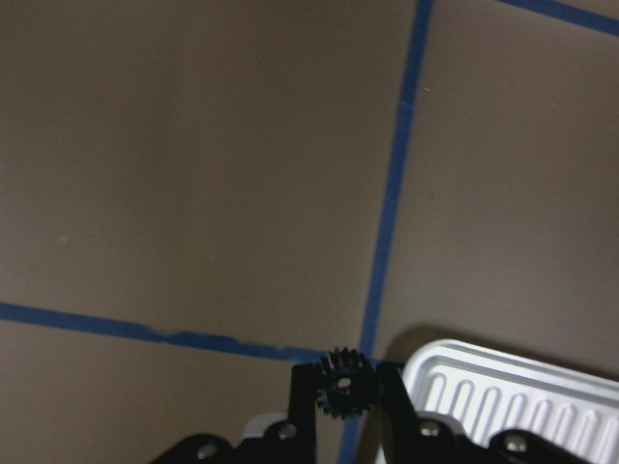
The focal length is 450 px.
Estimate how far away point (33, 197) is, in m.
0.257
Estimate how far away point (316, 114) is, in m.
0.270
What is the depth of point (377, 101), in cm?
27.3
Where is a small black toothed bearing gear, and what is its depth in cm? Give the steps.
Position in the image: (346, 391)
Opposite edges: (347, 349), (347, 418)
Span in pixels = 418 - 349 = 69 px
Physical span ≈ 2.3 cm
Distance from the camera = focal length * physical span / span in pixels = 450 * 2.3 / 69 = 15.0 cm
